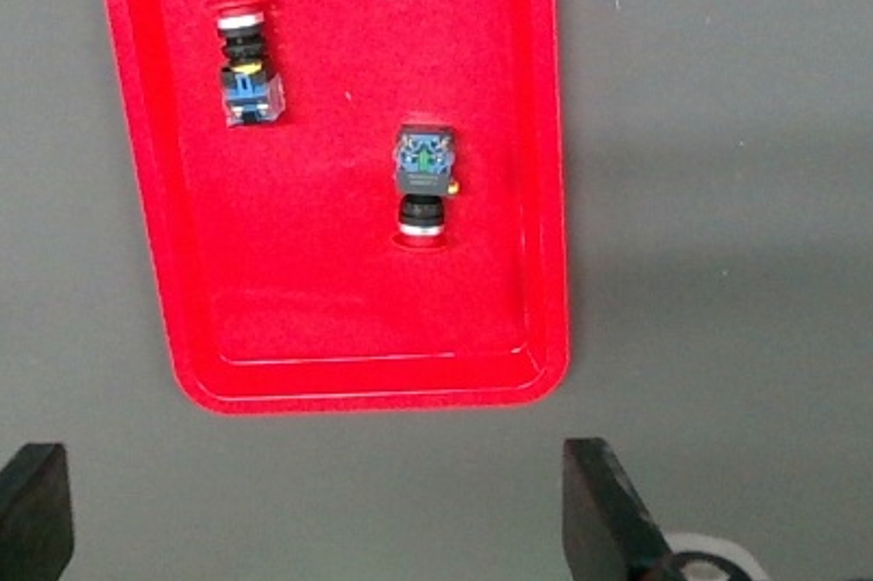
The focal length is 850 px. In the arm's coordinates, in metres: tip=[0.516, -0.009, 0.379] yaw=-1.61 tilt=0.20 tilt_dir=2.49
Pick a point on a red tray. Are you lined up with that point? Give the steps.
Red tray: at (347, 277)
Going straight down, the gripper lands at: (423, 130)
Offset right in the image ≈ -0.053 m
Offset up in the image ≈ -0.104 m
Image right, in the arm's axes = (cos(yaw), sin(yaw)) = (cos(-1.61), sin(-1.61)) = (-0.039, -0.999)
Image up, in the arm's axes = (-sin(yaw), cos(yaw)) = (0.999, -0.039)
Move = offset right * image right + offset up * image up = -0.053 * (-0.039, -0.999) + (-0.104) * (0.999, -0.039) = (-0.102, 0.057) m
New position = tip + move = (0.516, -0.009) + (-0.102, 0.057) = (0.414, 0.048) m
Length of the move = sqrt((-0.102)^2 + 0.057^2) = 0.117 m
Lined up (within 0.02 m)? 0.117 >= 0.02, so no
